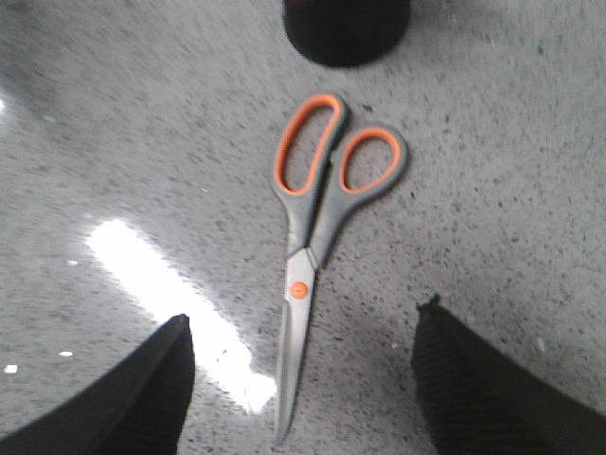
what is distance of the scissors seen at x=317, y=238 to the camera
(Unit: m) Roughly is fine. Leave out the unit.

0.26

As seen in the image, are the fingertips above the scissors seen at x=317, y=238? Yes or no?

no

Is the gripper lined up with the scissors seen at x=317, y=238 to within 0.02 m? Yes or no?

no

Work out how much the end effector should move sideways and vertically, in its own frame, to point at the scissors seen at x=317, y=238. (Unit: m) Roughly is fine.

right 0.01, then down 0.03

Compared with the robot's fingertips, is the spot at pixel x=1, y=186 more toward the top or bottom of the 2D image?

top

